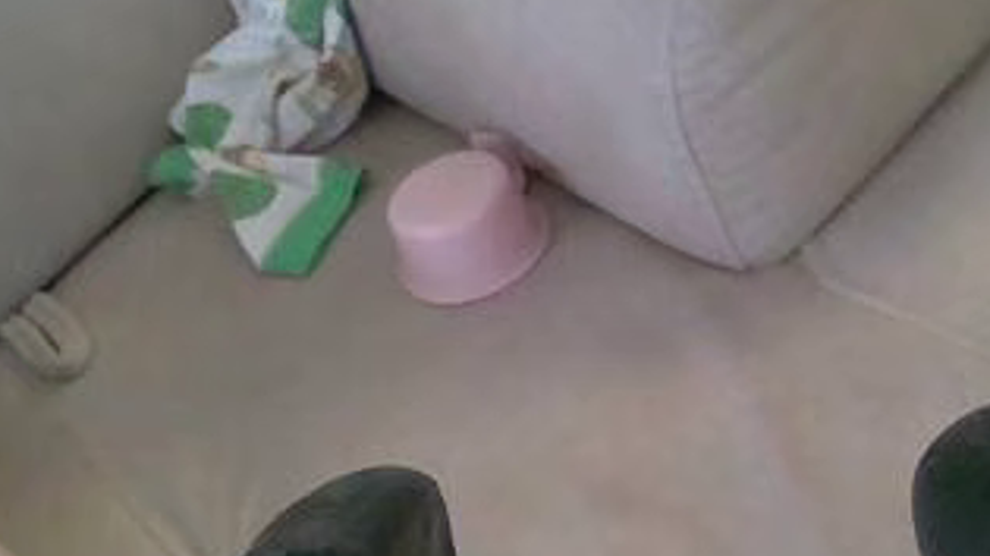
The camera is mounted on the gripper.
Looking at the pink cup, how wide is it?
=> 2.7 inches.
camera to the pink cup distance pls
=> 23.8 inches.
